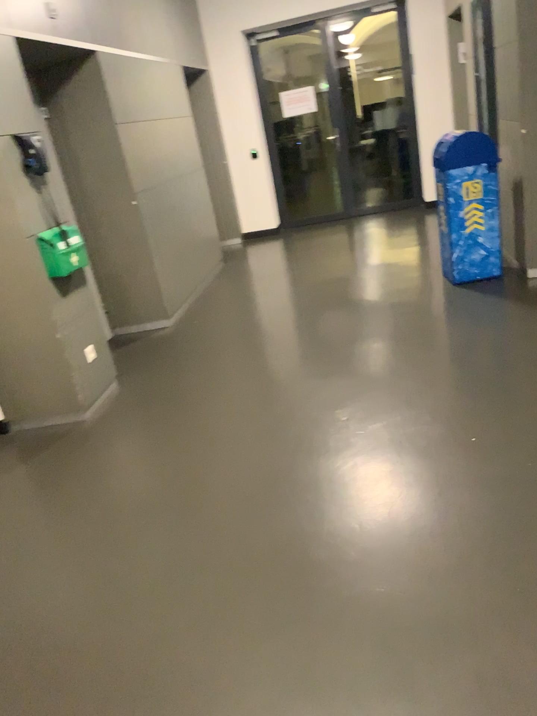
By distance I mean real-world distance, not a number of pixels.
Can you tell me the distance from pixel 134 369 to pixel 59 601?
2221mm

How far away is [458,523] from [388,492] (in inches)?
12.4

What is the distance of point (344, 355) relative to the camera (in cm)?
364

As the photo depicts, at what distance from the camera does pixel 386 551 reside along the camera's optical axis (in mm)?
2014

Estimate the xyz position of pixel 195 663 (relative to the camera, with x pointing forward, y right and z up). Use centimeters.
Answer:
(174, -21, -91)

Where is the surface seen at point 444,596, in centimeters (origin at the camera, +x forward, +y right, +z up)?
(179, 53, -73)

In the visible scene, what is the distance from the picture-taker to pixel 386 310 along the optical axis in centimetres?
425

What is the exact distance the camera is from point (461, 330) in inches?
144

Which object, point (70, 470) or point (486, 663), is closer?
point (486, 663)

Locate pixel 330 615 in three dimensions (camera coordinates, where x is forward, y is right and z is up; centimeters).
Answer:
(180, 19, -80)

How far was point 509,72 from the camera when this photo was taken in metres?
3.82

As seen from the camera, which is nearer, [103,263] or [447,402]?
[447,402]

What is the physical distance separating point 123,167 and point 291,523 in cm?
337

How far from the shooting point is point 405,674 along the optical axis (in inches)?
61.9

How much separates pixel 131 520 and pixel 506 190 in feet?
10.8

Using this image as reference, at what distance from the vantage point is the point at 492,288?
428cm

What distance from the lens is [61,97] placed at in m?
4.26

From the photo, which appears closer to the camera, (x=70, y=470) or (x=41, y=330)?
(x=70, y=470)

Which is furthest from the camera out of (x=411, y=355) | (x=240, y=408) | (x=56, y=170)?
(x=56, y=170)

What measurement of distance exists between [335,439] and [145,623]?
1.19 meters

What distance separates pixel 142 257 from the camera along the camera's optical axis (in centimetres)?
476

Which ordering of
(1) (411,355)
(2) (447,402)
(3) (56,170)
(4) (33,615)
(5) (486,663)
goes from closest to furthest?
(5) (486,663) < (4) (33,615) < (2) (447,402) < (1) (411,355) < (3) (56,170)

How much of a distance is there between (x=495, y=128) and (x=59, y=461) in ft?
11.7
